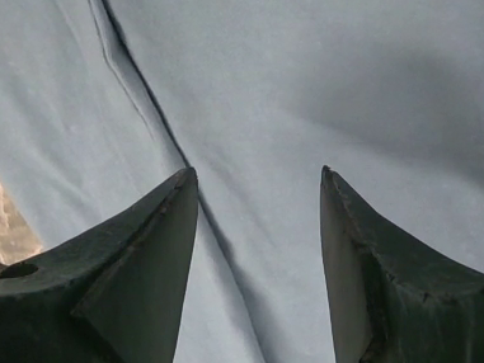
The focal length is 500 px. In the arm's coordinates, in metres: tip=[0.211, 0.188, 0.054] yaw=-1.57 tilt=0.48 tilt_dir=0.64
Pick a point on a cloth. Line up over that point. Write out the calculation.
Cloth: at (257, 1)
Where the gripper would land: (297, 114)
Offset right in the image ≈ -0.015 m
Offset up in the image ≈ 0.042 m
Image right, in the arm's axes = (cos(yaw), sin(yaw)) = (cos(-1.57), sin(-1.57)) = (0.001, -1.000)
Image up, in the arm's axes = (-sin(yaw), cos(yaw)) = (1.000, 0.001)
Move = offset right × image right + offset up × image up = -0.015 × (0.001, -1.000) + 0.042 × (1.000, 0.001) = (0.042, 0.015) m
New position = tip + move = (0.211, 0.188) + (0.042, 0.015) = (0.253, 0.203) m
Distance to move = √(0.042² + 0.015²) = 0.045 m
Lined up before the move (within 0.02 m)? 0.045 ≥ 0.02, so no
